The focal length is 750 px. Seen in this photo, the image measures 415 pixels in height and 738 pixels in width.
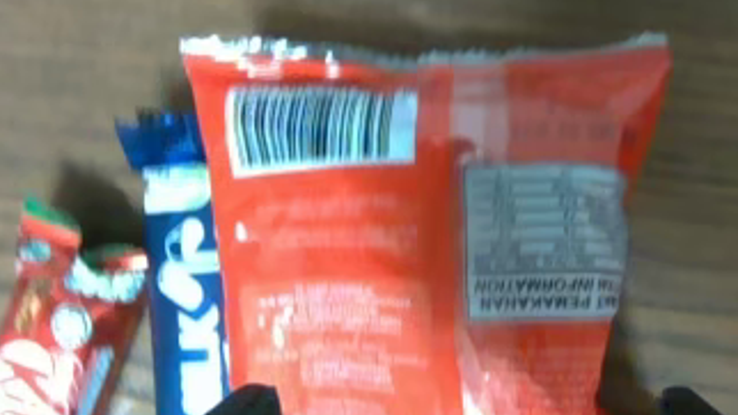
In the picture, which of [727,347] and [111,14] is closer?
[727,347]

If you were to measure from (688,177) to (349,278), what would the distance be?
9.5 cm

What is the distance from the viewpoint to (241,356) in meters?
0.165

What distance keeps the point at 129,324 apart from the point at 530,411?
0.388 ft

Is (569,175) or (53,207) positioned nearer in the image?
(569,175)

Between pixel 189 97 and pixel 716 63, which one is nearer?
pixel 716 63

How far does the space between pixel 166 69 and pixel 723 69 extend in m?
0.150

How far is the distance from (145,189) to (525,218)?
0.104 meters

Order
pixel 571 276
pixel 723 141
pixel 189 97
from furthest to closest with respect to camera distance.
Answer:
pixel 189 97
pixel 723 141
pixel 571 276

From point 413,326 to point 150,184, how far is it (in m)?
0.088

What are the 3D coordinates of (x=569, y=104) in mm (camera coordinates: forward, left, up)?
(142, -40, 20)

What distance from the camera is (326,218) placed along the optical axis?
0.488ft

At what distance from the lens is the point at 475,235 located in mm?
139

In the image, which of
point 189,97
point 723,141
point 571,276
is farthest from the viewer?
point 189,97

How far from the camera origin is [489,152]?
5.53 inches

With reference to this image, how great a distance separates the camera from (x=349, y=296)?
0.147 meters

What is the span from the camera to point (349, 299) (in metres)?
0.147

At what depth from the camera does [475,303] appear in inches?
5.45

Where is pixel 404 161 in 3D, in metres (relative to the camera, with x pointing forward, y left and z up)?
(0.144, -0.007, 0.009)

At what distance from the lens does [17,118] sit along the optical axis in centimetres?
22.2

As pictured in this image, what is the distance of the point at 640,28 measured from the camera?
18.5 cm

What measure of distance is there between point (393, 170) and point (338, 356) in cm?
3.8

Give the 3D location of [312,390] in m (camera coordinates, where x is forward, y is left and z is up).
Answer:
(0.153, 0.011, -0.036)
